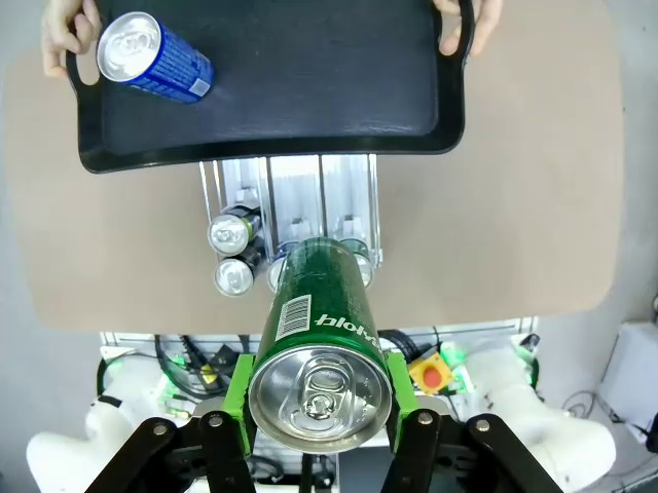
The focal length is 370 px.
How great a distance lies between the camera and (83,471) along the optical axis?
46.5cm

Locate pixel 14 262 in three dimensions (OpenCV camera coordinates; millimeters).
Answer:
(-1813, 36, 1611)

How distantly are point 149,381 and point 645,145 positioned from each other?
87.19 inches

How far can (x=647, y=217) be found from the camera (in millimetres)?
1415

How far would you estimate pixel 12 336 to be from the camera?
176.1 centimetres

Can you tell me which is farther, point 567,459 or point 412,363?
point 412,363

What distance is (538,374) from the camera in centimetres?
77.4

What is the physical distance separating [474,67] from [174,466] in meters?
0.589

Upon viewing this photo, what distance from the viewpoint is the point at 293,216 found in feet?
1.820

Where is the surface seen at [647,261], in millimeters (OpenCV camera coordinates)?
(1687, 28, 1478)

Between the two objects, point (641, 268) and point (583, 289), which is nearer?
point (583, 289)

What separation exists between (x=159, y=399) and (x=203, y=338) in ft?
0.593

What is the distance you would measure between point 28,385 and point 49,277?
7.061 feet

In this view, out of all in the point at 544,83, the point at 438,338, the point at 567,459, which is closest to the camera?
the point at 567,459

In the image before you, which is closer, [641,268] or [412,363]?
[412,363]

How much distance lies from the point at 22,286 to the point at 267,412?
2350 mm

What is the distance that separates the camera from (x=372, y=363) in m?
0.111

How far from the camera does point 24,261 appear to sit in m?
0.603

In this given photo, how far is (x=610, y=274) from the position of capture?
1.886 ft

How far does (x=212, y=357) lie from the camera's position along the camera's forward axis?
0.814 metres

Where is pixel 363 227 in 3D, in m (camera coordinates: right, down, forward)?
(0.050, -0.043, 0.557)

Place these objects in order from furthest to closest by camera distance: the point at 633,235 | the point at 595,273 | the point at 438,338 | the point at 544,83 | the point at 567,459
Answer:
the point at 633,235 > the point at 438,338 > the point at 595,273 > the point at 544,83 > the point at 567,459

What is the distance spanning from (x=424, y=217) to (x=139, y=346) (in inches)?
27.80
